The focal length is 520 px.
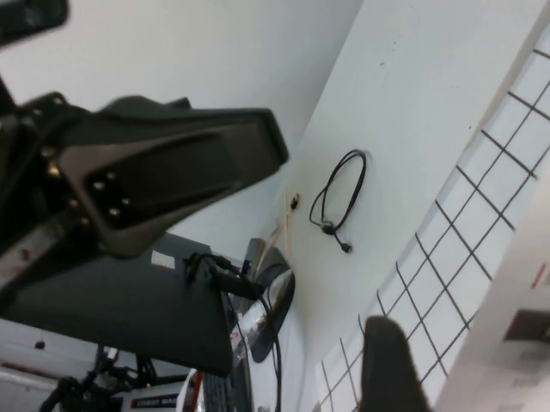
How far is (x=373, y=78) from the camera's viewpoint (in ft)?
2.65

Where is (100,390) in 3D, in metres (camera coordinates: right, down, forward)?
(-0.859, 0.858, 2.604)

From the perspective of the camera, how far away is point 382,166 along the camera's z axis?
0.67m

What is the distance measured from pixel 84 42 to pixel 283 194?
595mm

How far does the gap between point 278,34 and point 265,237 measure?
487mm

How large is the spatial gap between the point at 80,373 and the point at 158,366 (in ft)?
1.43

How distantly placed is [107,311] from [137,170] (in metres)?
0.50

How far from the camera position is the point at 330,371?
61.1 cm

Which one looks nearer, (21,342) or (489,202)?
(489,202)

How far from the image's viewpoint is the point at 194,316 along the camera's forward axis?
2.411 ft

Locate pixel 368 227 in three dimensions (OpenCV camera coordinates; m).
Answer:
(0.117, 0.013, 0.645)

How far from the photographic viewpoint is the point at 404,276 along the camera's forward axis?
52.4 cm

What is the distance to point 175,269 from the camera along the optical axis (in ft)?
2.84

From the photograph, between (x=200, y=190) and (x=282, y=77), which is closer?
(x=200, y=190)

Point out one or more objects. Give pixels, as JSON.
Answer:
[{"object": "coiled black cable", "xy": [339, 197]}, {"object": "page", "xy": [516, 318]}]

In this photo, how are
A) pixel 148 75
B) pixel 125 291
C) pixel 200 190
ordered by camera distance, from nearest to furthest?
1. pixel 200 190
2. pixel 125 291
3. pixel 148 75

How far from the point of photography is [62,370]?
9.150 feet

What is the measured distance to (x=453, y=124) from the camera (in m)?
0.54
